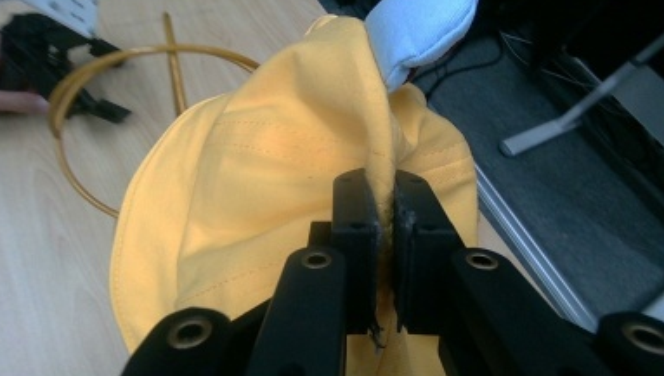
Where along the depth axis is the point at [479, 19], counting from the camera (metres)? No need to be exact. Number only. 1.76
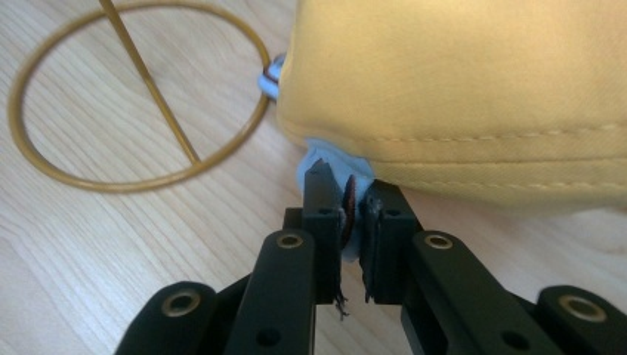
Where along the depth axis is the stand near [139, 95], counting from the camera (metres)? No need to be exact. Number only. 0.20
